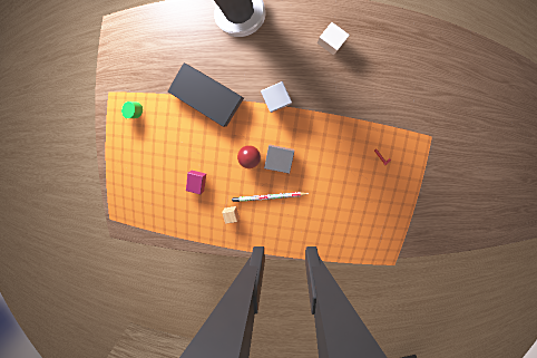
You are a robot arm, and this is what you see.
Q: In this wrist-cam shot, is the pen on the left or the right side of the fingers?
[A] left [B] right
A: [A]
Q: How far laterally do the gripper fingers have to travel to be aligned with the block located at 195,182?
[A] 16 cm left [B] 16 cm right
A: [A]
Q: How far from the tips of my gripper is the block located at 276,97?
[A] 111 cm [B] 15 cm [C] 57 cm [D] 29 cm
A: [D]
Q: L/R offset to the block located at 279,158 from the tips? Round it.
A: 1 cm left
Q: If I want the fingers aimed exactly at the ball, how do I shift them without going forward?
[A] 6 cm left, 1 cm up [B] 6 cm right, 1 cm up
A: [A]
